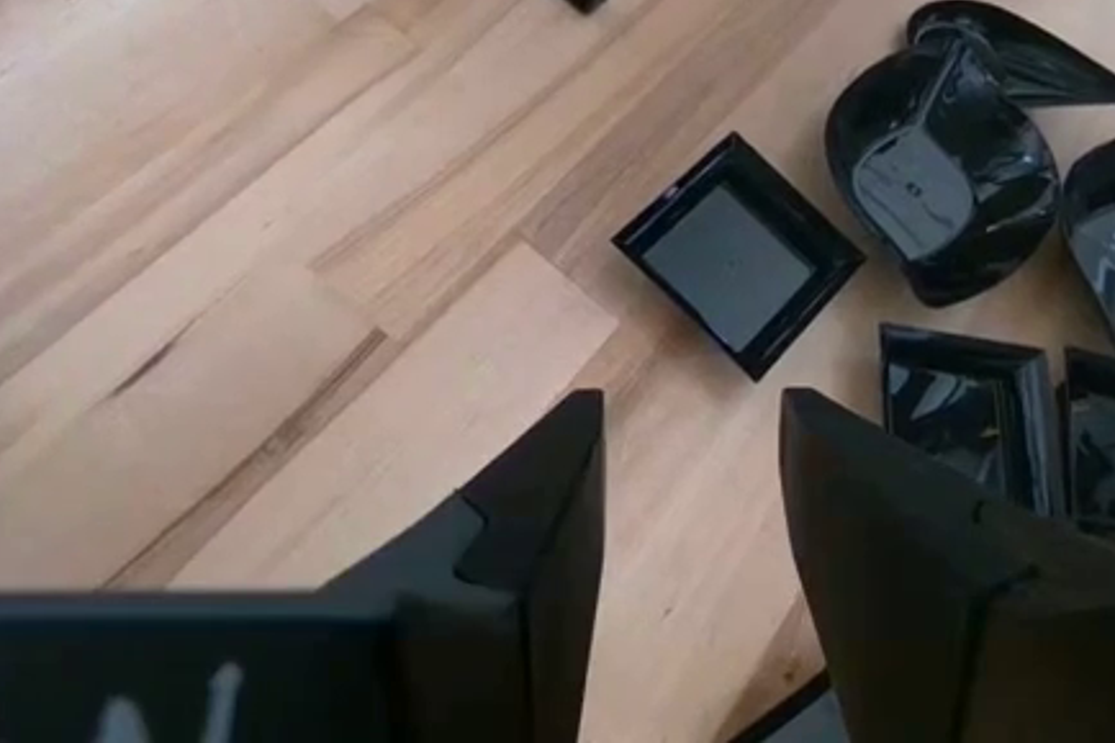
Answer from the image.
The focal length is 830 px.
Measured side to side, is the thin glossy black mini plate at pixel 733,242 larger than 3 cm?
Options: Yes | No
Yes
From where this photo was taken, how far away is the thin glossy black mini plate at pixel 733,242?
Options: 51 cm | 27 cm
27 cm
